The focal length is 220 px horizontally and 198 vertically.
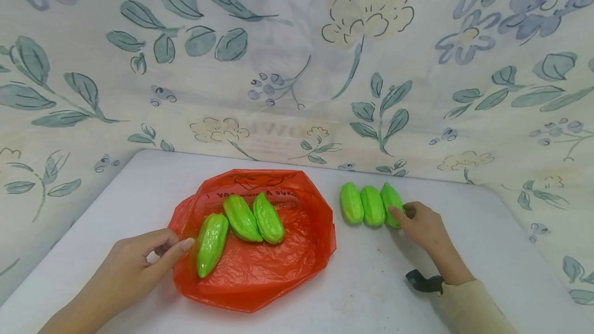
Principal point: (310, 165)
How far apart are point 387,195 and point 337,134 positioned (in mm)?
202

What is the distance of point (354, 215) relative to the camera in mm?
491

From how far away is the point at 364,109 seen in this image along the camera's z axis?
18.40 inches

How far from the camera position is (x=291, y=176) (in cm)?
48.3

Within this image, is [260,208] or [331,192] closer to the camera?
[260,208]

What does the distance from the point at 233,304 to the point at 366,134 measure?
1.445 feet

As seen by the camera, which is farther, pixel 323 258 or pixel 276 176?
pixel 276 176

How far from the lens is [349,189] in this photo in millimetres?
535

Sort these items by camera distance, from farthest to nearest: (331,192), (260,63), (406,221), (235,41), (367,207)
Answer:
(331,192) → (367,207) → (406,221) → (260,63) → (235,41)

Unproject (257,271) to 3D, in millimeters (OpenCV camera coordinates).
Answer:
(-97, 215, 411)

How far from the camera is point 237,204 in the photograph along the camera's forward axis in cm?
45.4

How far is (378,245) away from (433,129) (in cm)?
30.8

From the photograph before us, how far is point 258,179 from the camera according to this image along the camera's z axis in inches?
18.05

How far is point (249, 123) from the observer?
506 mm

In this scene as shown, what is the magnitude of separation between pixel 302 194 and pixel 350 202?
11.2cm

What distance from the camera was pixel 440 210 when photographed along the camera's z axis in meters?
0.54

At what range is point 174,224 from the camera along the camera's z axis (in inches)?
15.12

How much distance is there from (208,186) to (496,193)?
0.76 meters

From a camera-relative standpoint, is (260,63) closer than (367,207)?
Yes

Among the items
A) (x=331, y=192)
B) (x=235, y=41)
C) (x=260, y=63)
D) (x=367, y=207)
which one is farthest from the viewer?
(x=331, y=192)

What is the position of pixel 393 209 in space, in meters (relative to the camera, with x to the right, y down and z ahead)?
(0.182, 0.108, 0.496)

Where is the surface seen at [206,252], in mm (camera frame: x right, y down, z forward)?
(-177, 165, 383)

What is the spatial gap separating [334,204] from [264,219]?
0.18 metres
